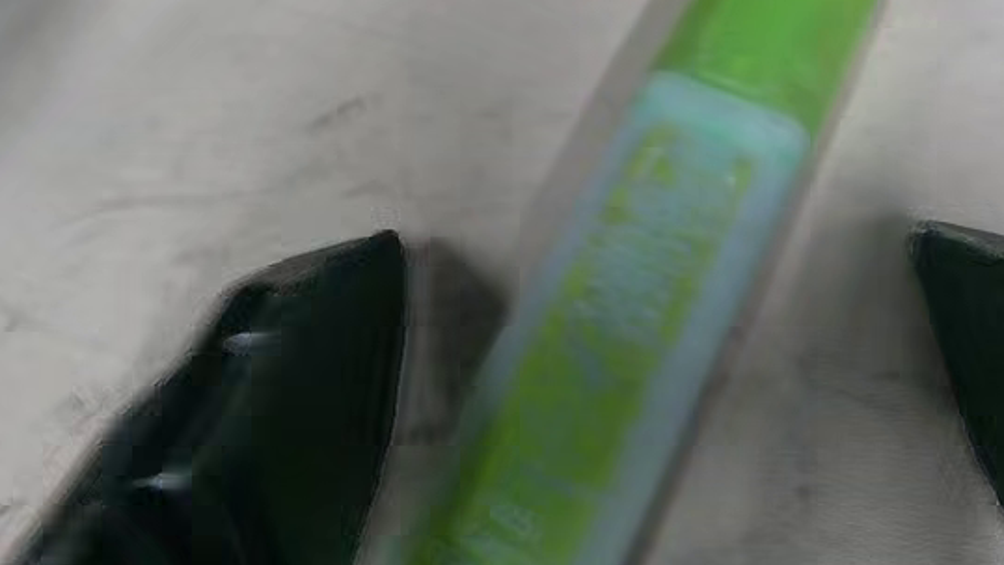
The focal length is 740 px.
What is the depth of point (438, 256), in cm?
10.6
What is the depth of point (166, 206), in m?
0.116
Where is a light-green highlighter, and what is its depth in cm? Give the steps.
Location: (637, 288)
Edges: (554, 248), (729, 330)
Apparent span = √((729 − 554)² + (330 − 248)²) = 193 px
Physical span ≈ 2.4 cm
Distance = focal length × physical span / apparent span = 740 × 2.4 / 193 = 9.2 cm
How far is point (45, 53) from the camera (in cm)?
13.4
